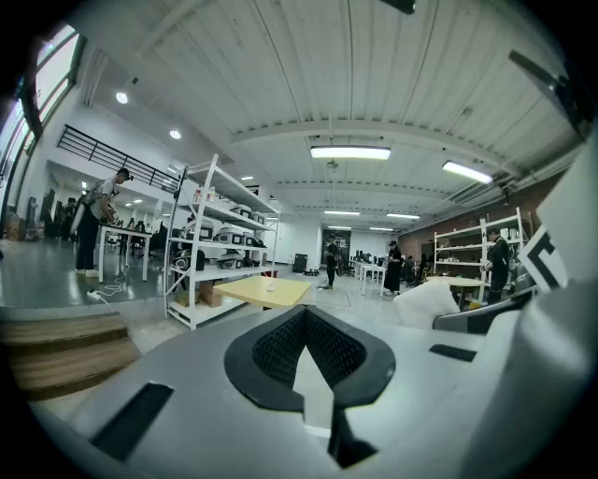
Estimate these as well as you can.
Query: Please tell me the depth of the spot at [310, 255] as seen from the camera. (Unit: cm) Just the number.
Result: 582.7
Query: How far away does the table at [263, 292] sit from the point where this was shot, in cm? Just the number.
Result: 92.1
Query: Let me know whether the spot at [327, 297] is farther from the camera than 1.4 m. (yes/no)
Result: Yes
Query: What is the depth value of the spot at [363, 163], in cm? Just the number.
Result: 251.3
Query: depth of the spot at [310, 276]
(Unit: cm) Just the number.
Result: 553.5
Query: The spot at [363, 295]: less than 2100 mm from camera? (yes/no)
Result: No
